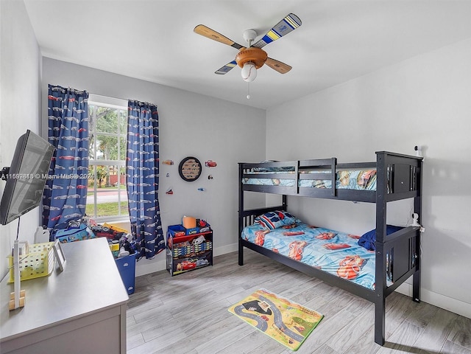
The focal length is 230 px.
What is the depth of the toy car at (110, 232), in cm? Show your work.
Edges: (91, 228), (123, 235)
Physical size ≈ 37.1 cm
Size in the image = √((123 - 91)² + (235 - 228)²) = 33 px
Depth = focal length × physical size / size in the image = 230 × 37.1 / 33 = 258.6 cm
